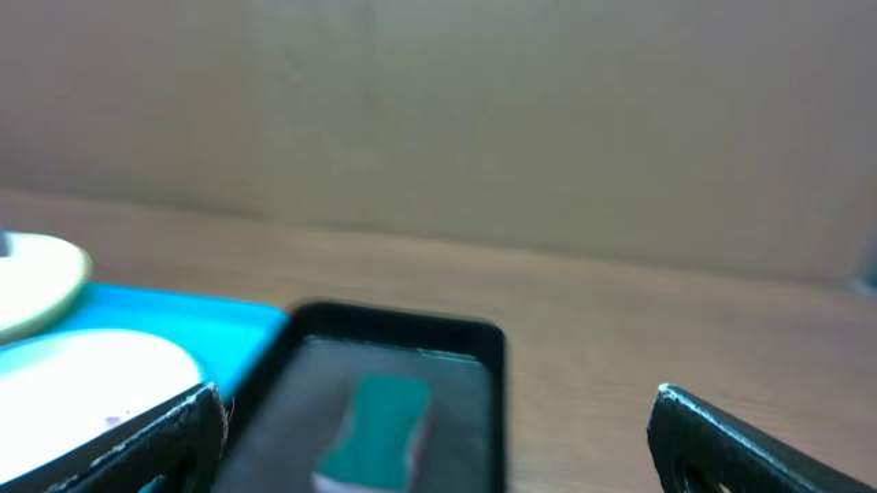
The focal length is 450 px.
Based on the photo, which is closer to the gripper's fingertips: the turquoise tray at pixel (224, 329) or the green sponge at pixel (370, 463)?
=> the green sponge
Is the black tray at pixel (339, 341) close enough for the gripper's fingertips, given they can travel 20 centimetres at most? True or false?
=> false
